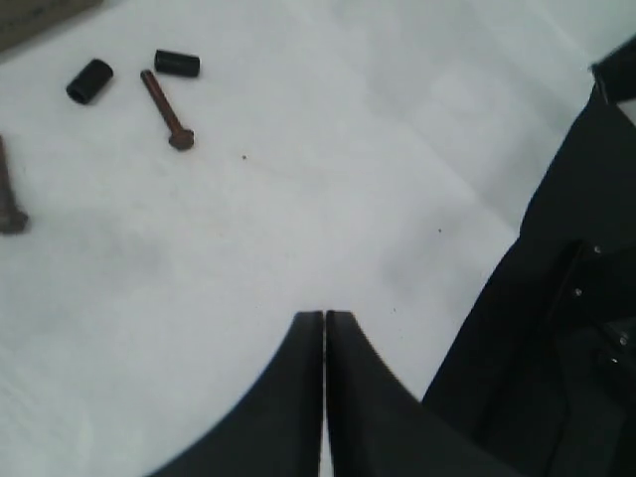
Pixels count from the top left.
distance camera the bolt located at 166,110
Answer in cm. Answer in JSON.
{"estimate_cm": 38.6}
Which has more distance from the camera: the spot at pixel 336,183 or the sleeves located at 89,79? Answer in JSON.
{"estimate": "spot at pixel 336,183"}
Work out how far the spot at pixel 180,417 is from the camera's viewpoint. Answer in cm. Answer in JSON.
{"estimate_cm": 32.6}
